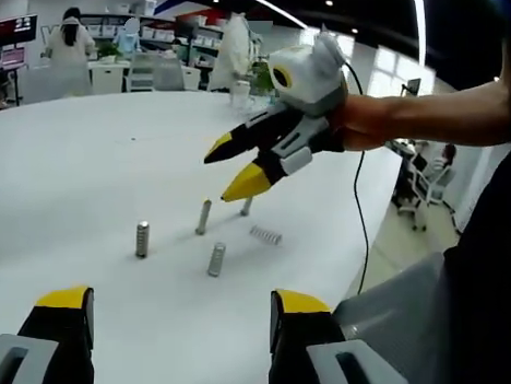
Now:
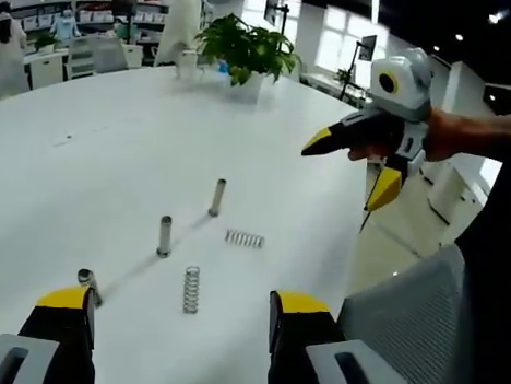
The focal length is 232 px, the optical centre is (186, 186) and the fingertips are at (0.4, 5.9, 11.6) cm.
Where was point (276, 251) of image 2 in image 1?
[291, 248]
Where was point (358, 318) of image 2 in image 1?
[356, 313]
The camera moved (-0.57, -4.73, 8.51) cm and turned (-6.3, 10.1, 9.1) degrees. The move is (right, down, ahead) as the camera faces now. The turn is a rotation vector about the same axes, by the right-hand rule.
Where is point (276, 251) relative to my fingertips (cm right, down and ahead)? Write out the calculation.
Match in image 1: (291, 248)
Lens distortion: large, but it has little effect on this depth
Without the rotation = (291, 248) rotated by (6.3, -10.1, -9.1) degrees = (249, 206)
Disparity in y = 206 - 251 = -45 px
Pixels from centre = 206 - 186 = 20 px
Depth = (focal length · move down - pixels from centre · move ahead) / disparity = (232 · (-4.73) - 20 · 8.51) / (-45) = (-1097.36 - 170.2) / (-45) = -1267.56 / (-45) = 28.2 cm
Right of the camera ≈ 12.0 cm
Down from the camera ≈ 8.6 cm
From the fingertips = (right, down, depth) - fingertips = (12.0, 8.6, 28.2) - (0.4, 5.9, 11.6) = (11.6, 2.7, 16.6) cm
Would closing now pinch that exact spot? no
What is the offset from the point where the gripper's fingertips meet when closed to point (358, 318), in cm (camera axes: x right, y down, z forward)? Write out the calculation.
Match in image 1: (356, 313)
Lens distortion: too large to triangulate
Estimated depth ≈ 18.6 cm
Right of the camera ≈ 20.8 cm
Down from the camera ≈ 16.0 cm
From the fingertips = (right, down, depth) - fingertips = (20.8, 16.0, 18.6) - (0.4, 5.9, 11.6) = (20.4, 10.1, 7.0) cm
Would closing now pinch that exact spot? no
